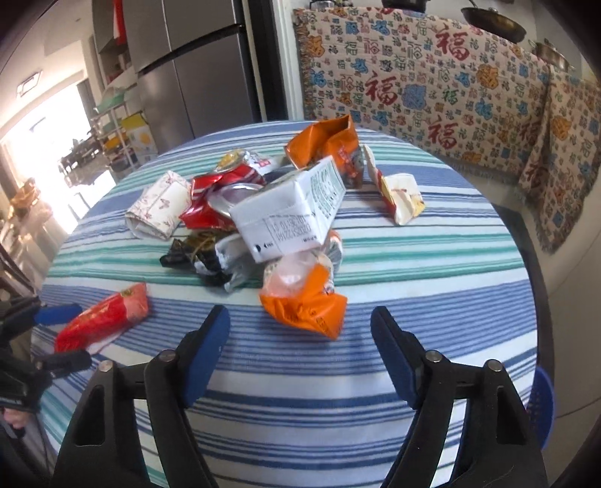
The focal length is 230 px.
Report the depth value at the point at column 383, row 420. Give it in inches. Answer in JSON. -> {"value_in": 3.8}
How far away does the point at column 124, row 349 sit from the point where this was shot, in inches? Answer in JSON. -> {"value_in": 5.2}
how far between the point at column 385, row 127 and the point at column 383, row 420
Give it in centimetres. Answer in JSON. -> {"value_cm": 87.5}
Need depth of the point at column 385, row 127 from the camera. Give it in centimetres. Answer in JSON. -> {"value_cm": 72.7}
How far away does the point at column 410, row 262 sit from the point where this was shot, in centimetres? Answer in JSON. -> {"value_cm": 17.1}
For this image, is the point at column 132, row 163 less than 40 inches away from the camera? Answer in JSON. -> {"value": false}
